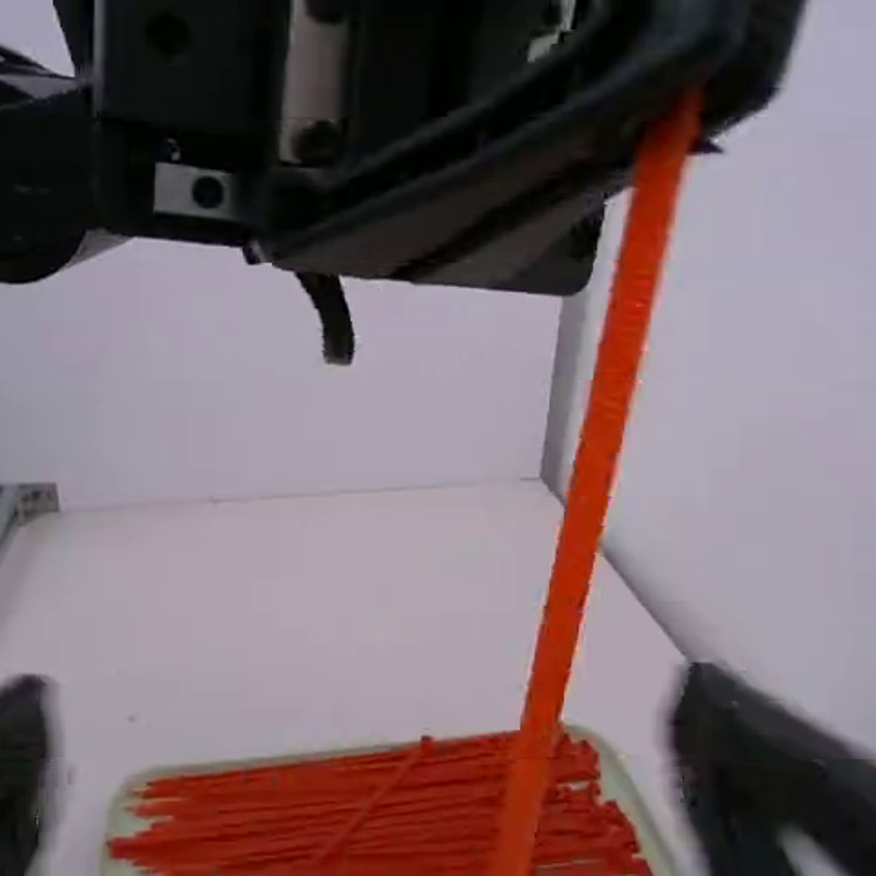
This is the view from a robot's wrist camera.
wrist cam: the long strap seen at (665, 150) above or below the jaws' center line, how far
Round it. 3 inches up
